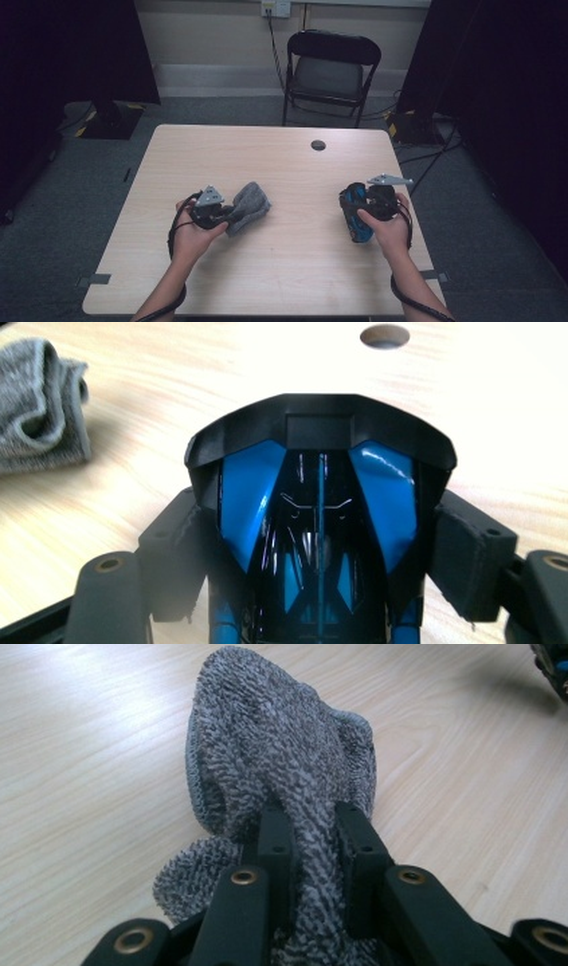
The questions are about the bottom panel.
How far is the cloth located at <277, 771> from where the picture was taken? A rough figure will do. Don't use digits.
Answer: ninety-five millimetres
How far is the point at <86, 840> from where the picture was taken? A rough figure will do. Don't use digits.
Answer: one hundred sixty-one millimetres
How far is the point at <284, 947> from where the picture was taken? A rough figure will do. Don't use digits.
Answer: seventy-eight millimetres
